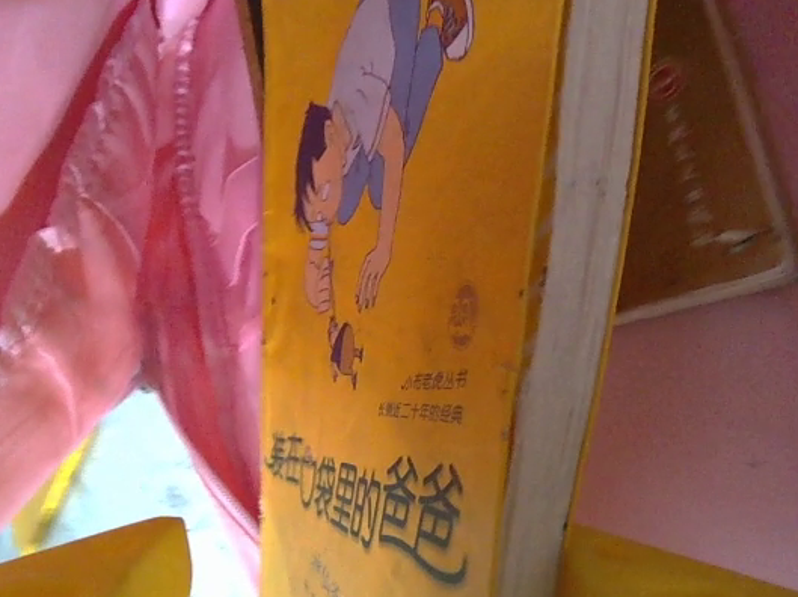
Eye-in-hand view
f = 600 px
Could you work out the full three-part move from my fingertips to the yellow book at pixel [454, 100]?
right: 1.3 centimetres; up: 6.5 centimetres; forward: 2.0 centimetres
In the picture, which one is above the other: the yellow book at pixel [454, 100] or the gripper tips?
the yellow book at pixel [454, 100]
